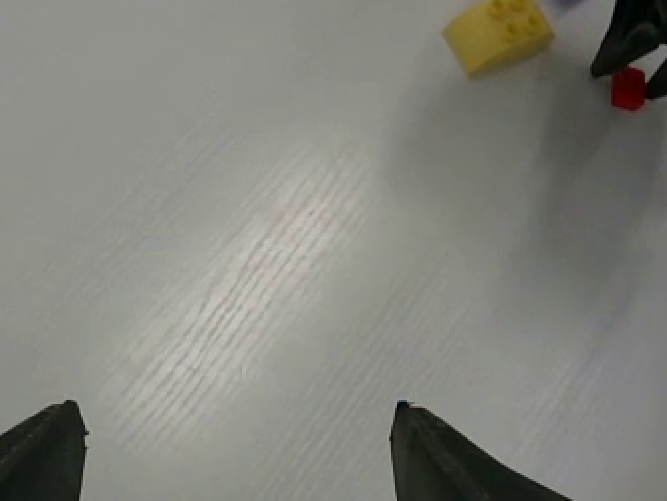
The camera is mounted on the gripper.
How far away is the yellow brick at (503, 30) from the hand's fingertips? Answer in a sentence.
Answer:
Measured at the fingertips, my distance to the yellow brick at (503, 30) is 368 millimetres.
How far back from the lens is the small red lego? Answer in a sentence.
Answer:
The small red lego is at a depth of 461 millimetres.
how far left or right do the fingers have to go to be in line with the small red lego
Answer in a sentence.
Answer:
With respect to the gripper tips, the lateral displacement of the small red lego is 225 millimetres right.
